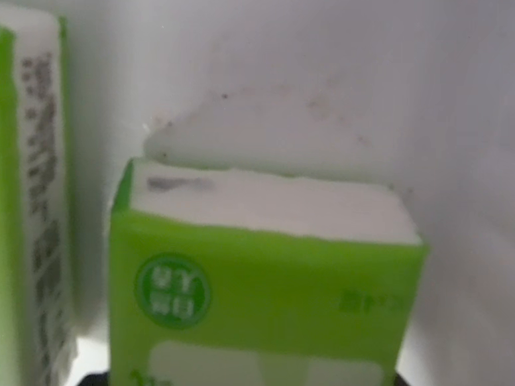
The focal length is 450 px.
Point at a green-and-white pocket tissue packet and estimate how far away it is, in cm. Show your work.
Pixel: (260, 351)
Endpoints: (111, 347), (395, 376)
Apparent span = √((395 - 111)² + (376 - 347)²) = 285 px
Real span ≈ 4.8 cm
Depth = focal length × real span / apparent span = 450 × 4.8 / 285 = 7.6 cm
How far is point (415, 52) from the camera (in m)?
0.09
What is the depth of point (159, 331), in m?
0.07
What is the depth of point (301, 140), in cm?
9.4
